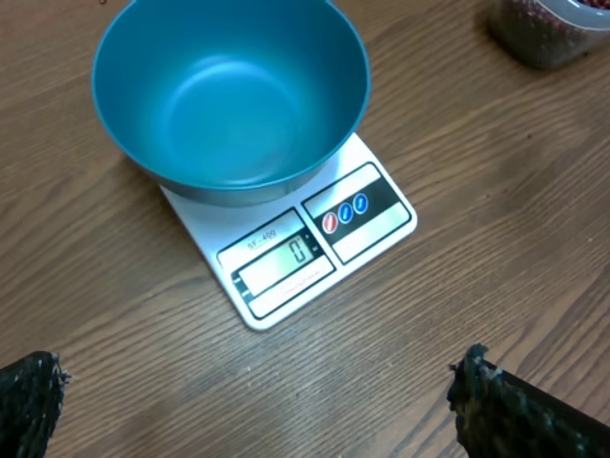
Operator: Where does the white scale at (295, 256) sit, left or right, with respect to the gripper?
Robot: right
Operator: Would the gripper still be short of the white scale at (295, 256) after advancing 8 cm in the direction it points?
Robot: yes
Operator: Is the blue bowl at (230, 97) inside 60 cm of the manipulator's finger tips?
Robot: yes
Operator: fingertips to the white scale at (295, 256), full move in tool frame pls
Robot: 2.3 cm right, 7.4 cm down, 18.5 cm forward
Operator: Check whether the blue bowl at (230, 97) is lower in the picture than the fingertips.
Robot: no
